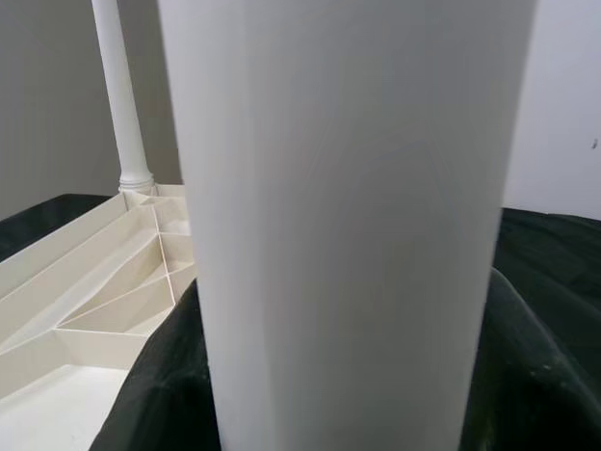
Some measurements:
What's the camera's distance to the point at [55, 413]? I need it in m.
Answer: 0.258 meters
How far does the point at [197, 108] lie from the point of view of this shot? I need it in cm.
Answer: 5.4 centimeters
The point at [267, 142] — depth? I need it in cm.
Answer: 5.1 centimeters
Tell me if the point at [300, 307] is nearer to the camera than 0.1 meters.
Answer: yes
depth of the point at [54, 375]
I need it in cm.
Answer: 29.0 centimeters
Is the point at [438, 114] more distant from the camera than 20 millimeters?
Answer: yes
